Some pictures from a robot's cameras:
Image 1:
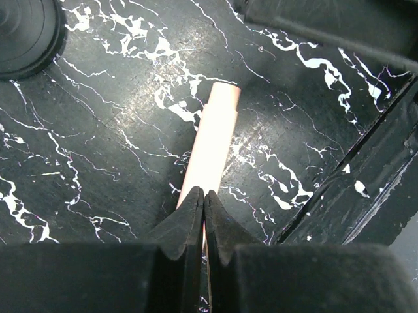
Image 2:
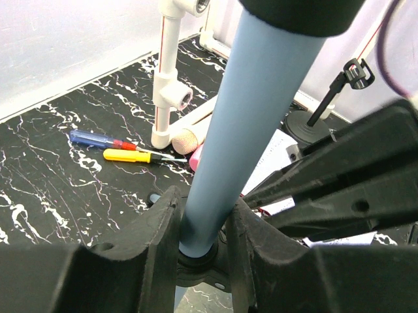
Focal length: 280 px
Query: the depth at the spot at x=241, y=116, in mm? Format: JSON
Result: {"estimate_mm": 76}
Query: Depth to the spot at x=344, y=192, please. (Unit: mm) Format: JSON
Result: {"estimate_mm": 157}
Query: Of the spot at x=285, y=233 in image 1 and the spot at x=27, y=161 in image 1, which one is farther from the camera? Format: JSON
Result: {"estimate": "spot at x=285, y=233 in image 1"}
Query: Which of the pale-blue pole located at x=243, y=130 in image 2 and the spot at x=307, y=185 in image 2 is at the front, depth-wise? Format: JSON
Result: {"estimate": "pale-blue pole located at x=243, y=130 in image 2"}
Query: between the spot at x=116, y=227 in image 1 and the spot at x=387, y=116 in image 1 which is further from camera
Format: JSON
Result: {"estimate": "spot at x=387, y=116 in image 1"}
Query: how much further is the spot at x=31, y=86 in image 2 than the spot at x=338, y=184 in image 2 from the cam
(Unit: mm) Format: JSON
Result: {"estimate_mm": 379}
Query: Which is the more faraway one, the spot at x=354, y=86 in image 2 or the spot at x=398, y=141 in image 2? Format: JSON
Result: {"estimate": "spot at x=354, y=86 in image 2"}
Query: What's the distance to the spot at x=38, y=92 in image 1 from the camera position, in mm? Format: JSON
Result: {"estimate_mm": 281}
